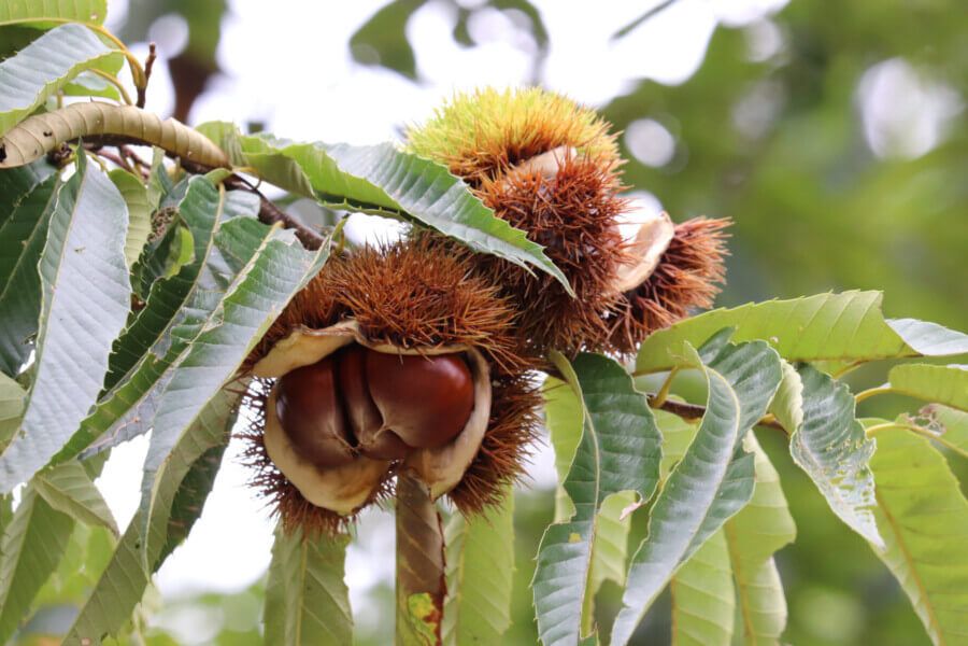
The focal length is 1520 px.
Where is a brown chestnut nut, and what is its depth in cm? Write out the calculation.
Pixel: (366, 408)
Endpoints: (343, 350), (384, 459)
Size in the image = √((384 - 343)² + (459 - 350)²) = 116 px
True size ≈ 3.0 cm
Distance = focal length × true size / size in the image = 1520 × 3.0 / 116 = 39.3 cm
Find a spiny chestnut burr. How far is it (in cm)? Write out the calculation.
Pixel: (569, 222)
Endpoints: (453, 99), (668, 323)
Size in the image = √((668 - 453)² + (323 - 99)²) = 310 px
True size ≈ 8.8 cm
Distance = focal length × true size / size in the image = 1520 × 8.8 / 310 = 43.1 cm
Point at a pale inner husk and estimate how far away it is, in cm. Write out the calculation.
Pixel: (365, 468)
Endpoints: (268, 406), (479, 443)
Size in the image = √((479 - 268)² + (443 - 406)²) = 214 px
True size ≈ 5.6 cm
Distance = focal length × true size / size in the image = 1520 × 5.6 / 214 = 39.8 cm
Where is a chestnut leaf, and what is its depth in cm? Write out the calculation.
Pixel: (392, 191)
Endpoints: (237, 139), (572, 291)
Size in the image = √((572 - 237)² + (291 - 139)²) = 368 px
True size ≈ 9.3 cm
Distance = focal length × true size / size in the image = 1520 × 9.3 / 368 = 38.4 cm
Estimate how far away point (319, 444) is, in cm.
39.0
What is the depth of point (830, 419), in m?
0.373
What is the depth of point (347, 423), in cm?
39.3
